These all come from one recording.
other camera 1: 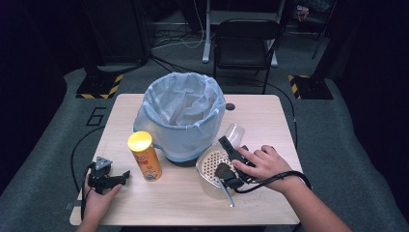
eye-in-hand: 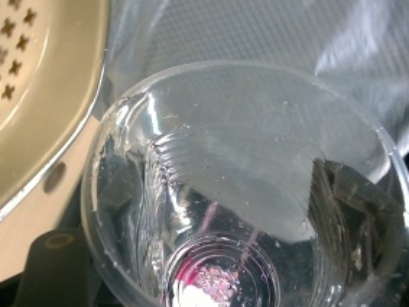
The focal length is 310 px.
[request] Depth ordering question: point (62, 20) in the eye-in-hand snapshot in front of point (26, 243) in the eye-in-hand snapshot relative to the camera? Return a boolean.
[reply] true
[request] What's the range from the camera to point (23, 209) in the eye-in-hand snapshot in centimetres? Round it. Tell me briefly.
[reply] That's 41 cm.
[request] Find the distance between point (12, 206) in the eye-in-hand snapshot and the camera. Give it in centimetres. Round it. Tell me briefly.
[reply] Roughly 13 cm from the viewpoint.
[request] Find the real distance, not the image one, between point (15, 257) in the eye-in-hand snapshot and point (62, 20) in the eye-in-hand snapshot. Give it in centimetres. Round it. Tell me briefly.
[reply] 43 cm or so.
